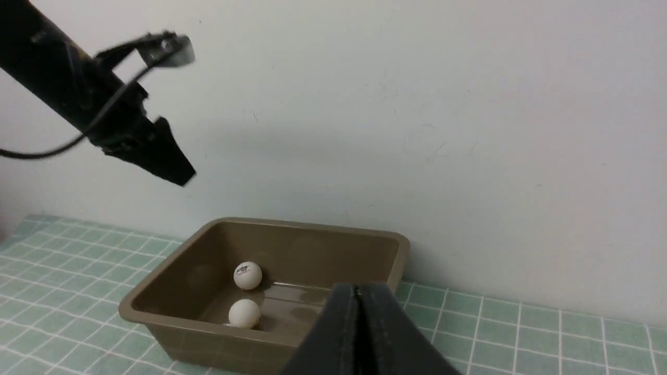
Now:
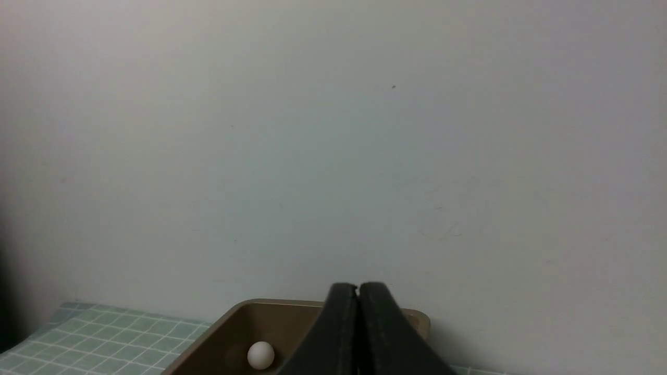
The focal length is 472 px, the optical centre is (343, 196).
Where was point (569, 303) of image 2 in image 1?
[554, 228]
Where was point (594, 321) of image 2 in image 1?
[577, 246]
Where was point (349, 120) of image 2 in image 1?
[331, 22]
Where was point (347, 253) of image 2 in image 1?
[326, 172]
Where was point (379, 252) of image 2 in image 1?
[360, 172]
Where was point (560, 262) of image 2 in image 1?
[550, 186]
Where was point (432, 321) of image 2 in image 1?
[412, 242]
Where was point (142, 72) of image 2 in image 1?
out of view
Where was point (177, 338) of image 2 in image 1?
[149, 254]
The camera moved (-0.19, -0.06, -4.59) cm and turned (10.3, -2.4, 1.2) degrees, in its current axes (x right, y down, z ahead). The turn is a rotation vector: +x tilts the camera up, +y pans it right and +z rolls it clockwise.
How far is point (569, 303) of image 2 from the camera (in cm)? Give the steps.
In image 1: (554, 228)
Lens distortion: small
Corrected for the turn = (554, 228) rotated by (-10.3, 2.4, -1.2) degrees = (586, 312)
Shift in x = 586 - 569 = 17 px
Pixels from centre = 586 - 343 = 243 px
Depth = (focal length * move right - pixels from centre * move ahead) / shift = (472 * (-0.19) - 243 * (-4.59)) / 17 = (-89.68 - (-1115.37)) / 17 = 1025.69 / 17 = 60.3 cm
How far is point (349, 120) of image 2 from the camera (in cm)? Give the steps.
In image 1: (331, 22)
Lens distortion: small
Corrected for the turn = (331, 22) rotated by (-10.3, 2.4, -1.2) degrees = (348, 113)
Shift in y = 113 - 120 = -7 px, too small to triangulate
Estimated depth ≈ 61.4 cm
